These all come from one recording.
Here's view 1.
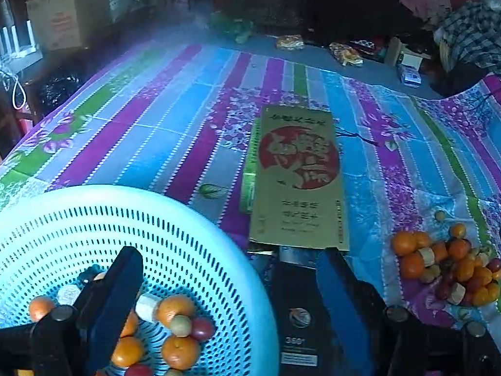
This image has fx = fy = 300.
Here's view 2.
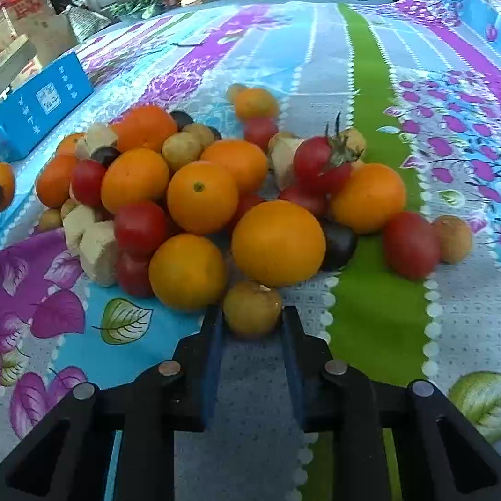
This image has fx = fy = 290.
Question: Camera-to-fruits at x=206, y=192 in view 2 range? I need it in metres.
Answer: Estimated at 0.117 m.

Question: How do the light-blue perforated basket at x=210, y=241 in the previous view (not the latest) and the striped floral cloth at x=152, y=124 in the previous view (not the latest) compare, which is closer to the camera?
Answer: That's the light-blue perforated basket.

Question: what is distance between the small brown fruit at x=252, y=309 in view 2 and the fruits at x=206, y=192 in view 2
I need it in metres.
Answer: Just about 0.051 m.

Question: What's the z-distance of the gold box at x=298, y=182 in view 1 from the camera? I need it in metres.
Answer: 0.372 m or so.

